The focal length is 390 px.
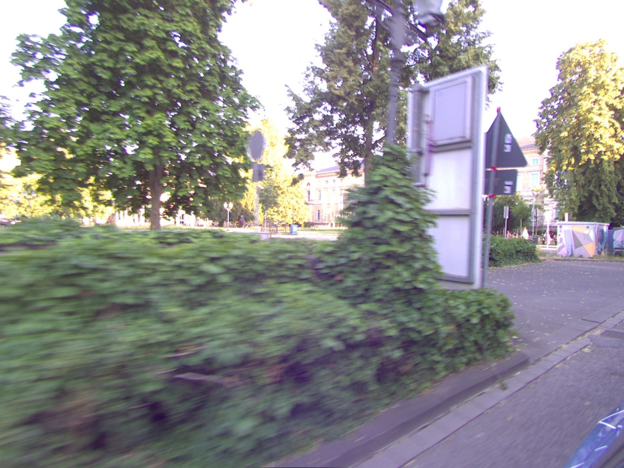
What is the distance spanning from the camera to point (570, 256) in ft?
61.6

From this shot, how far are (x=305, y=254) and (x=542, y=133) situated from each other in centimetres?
5000

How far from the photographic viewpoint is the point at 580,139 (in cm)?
3985

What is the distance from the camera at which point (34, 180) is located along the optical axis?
13.9 metres

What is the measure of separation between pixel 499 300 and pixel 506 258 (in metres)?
8.15

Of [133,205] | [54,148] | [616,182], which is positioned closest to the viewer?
[54,148]

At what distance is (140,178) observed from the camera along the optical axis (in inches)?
665

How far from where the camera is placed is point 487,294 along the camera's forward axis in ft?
27.7

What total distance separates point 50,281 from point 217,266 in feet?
3.69

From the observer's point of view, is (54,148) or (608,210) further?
(608,210)

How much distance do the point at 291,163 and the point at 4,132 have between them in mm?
10226

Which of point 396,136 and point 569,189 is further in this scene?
point 569,189

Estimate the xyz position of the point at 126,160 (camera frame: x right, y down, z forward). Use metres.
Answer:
(-6.66, -2.54, 13.69)

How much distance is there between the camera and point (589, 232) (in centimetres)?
1938

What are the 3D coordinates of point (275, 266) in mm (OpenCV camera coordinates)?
(-325, 276, 3464)

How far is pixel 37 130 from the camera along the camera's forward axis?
1313 cm

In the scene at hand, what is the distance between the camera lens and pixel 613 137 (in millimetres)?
38143

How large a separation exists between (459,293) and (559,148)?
44957 millimetres

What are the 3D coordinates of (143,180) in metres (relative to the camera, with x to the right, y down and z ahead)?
(-7.68, -2.35, 17.35)

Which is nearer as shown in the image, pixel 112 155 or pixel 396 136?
pixel 396 136

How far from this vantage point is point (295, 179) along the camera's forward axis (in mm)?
17028

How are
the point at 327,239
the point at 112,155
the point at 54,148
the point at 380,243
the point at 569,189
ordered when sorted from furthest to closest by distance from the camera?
the point at 569,189 → the point at 112,155 → the point at 54,148 → the point at 327,239 → the point at 380,243

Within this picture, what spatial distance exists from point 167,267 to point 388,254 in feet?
6.24
